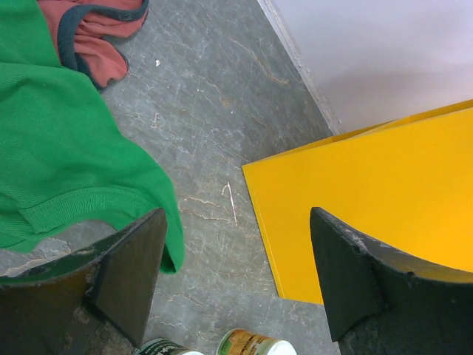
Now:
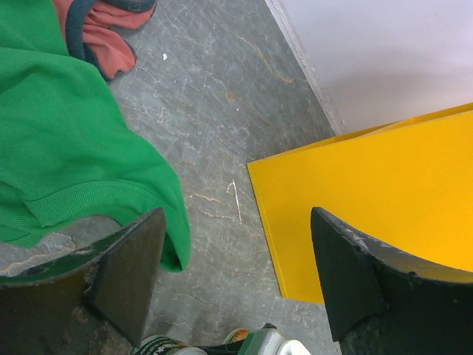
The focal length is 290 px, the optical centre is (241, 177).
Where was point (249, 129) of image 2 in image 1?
[244, 131]
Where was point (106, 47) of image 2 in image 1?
[98, 57]
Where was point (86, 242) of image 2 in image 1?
[84, 245]
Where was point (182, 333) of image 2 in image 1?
[178, 333]
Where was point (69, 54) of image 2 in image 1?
[61, 64]
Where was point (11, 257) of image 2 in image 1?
[8, 262]
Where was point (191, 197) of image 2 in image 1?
[185, 200]
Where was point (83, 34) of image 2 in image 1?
[75, 44]
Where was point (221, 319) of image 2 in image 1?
[217, 320]
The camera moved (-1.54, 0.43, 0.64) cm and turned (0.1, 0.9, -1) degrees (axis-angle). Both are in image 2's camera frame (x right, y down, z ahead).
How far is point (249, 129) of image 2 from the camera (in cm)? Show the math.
Same point in image 1: (244, 131)
Lens distortion: small
With the camera's turn undone = (244, 131) rotated by (-0.1, -0.9, 1) degrees = (240, 132)
Parallax in x = 240 - 249 = -9 px, too small to triangulate
Depth by eye ≈ 50.0 cm
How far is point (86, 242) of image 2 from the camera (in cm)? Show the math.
Same point in image 1: (84, 245)
Lens distortion: small
With the camera's turn undone = (84, 245) rotated by (-0.1, -0.9, 1) degrees = (77, 243)
Parallax in x = 77 - 86 = -9 px, too small to triangulate
Depth by eye ≈ 28.7 cm
